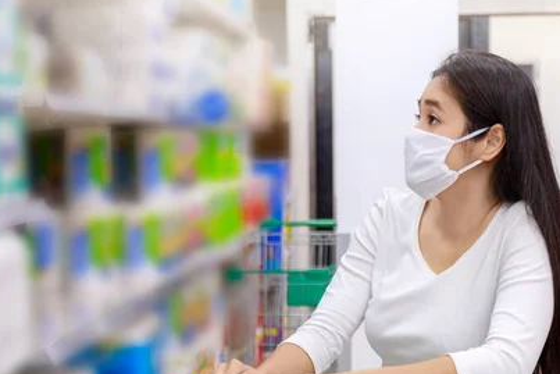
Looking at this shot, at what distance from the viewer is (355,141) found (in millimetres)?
3144

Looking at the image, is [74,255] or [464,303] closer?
[464,303]

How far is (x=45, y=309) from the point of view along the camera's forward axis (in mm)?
2236

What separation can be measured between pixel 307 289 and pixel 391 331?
4.80ft

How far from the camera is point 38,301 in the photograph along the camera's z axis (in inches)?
86.8

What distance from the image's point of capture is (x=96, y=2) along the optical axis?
280 cm

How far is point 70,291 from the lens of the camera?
7.86ft

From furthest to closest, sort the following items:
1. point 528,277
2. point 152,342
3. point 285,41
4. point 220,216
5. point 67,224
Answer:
point 285,41 → point 220,216 → point 152,342 → point 67,224 → point 528,277

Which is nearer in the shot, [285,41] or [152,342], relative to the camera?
[152,342]

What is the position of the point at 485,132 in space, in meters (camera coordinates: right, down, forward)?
(0.40, -0.10, 1.98)

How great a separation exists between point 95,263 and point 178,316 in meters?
0.92

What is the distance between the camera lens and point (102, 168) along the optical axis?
2612 millimetres

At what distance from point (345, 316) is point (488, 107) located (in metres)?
0.49

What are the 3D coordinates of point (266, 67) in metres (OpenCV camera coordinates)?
(-0.07, -0.57, 4.84)

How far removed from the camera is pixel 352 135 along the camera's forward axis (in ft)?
10.3

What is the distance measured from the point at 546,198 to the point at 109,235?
118 centimetres

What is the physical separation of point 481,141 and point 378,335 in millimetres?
426

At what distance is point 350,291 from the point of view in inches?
81.1

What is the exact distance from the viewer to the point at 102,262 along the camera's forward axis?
2.58 metres

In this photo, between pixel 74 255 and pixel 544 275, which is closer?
pixel 544 275

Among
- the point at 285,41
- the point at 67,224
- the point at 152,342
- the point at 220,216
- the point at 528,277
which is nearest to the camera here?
the point at 528,277

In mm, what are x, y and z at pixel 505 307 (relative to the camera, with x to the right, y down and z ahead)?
(392, 211, 1791)

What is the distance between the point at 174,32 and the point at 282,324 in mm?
1079
